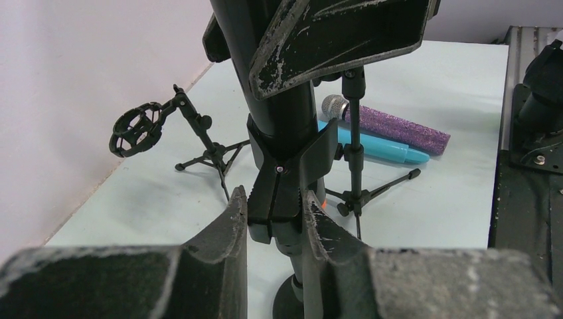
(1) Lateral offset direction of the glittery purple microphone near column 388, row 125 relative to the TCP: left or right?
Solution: right
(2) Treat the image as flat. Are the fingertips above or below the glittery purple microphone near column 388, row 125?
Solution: below
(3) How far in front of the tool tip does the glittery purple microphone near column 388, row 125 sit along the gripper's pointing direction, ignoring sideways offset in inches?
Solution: 11.6
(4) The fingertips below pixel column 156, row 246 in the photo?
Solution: no
